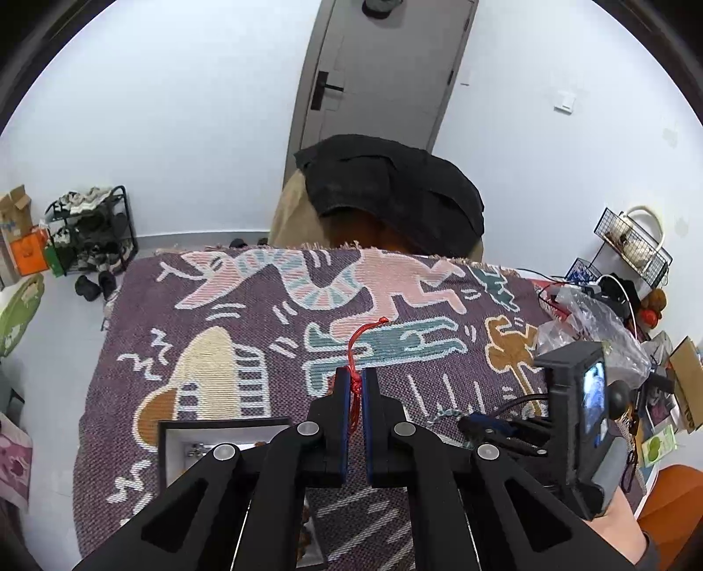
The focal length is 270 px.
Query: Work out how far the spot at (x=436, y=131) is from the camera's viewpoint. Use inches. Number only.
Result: 55.4
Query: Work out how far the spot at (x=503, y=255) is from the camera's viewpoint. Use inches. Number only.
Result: 42.6
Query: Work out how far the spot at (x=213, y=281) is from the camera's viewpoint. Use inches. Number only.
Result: 13.0
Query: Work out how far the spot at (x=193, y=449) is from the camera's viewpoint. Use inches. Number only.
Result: 7.1
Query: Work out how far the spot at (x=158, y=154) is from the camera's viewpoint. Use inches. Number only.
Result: 40.9
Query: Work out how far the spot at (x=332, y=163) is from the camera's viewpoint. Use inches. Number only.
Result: 20.4
